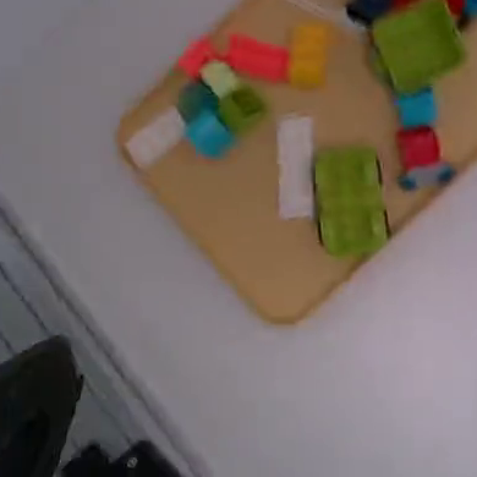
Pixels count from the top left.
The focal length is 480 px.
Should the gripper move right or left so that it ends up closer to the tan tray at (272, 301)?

left

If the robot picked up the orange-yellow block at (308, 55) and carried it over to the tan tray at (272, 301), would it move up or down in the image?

down

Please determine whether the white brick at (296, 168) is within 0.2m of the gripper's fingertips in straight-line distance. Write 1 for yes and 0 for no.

0

